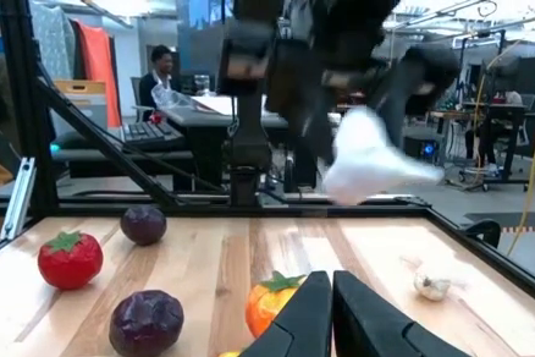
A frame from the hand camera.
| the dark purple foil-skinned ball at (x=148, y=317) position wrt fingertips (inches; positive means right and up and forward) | -6, -6, 8 |
